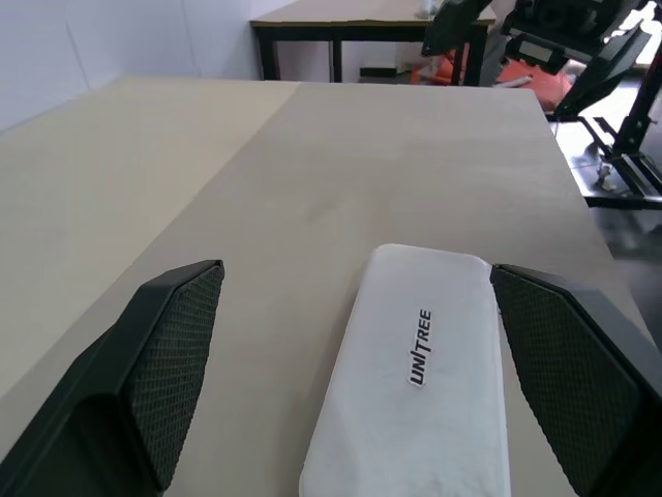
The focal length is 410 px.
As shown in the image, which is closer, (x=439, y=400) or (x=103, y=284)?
(x=439, y=400)

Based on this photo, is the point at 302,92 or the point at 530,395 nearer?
the point at 530,395

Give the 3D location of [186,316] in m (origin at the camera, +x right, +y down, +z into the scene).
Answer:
(-0.027, 0.013, 0.078)

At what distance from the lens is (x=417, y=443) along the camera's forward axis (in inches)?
6.66

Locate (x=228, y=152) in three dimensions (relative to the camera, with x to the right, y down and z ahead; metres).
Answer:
(-0.131, -0.126, 0.528)

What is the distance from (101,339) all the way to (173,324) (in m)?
0.011

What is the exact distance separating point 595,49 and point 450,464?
0.245 metres

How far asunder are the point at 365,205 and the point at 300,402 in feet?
0.744

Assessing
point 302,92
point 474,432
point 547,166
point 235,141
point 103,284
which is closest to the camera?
point 474,432

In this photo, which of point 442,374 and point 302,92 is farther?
point 302,92

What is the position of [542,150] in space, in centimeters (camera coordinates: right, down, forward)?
(26.1, -12.2, 49.5)

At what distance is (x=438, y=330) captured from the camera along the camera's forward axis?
0.715 feet

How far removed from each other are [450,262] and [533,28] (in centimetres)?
16.2

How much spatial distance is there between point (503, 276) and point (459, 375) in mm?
113

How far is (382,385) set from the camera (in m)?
0.192

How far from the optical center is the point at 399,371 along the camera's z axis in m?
0.198

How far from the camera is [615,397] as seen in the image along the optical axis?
0.061 metres

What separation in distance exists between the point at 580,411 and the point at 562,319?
0.051 ft

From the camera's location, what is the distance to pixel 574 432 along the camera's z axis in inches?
2.71

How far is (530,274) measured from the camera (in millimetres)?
88

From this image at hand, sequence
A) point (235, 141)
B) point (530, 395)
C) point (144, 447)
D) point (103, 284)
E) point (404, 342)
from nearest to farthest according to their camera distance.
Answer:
point (144, 447) → point (530, 395) → point (404, 342) → point (103, 284) → point (235, 141)

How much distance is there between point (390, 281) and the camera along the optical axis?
25.7 centimetres

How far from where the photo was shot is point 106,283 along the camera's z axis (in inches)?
13.07
